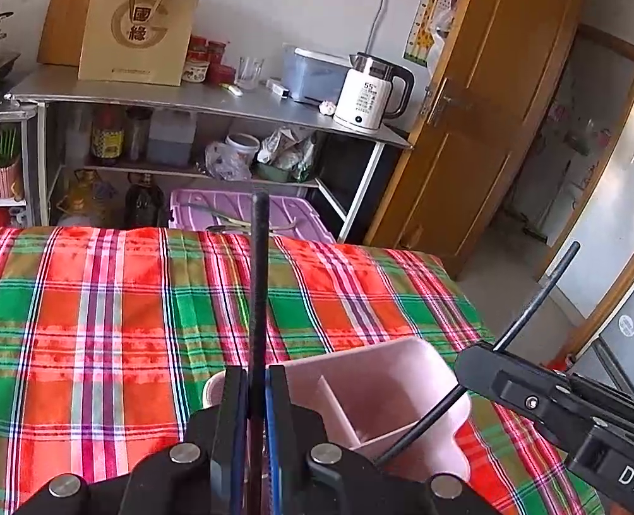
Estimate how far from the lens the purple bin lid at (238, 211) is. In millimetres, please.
1316

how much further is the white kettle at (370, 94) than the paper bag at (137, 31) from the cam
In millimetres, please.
220

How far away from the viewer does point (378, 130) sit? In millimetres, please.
1228

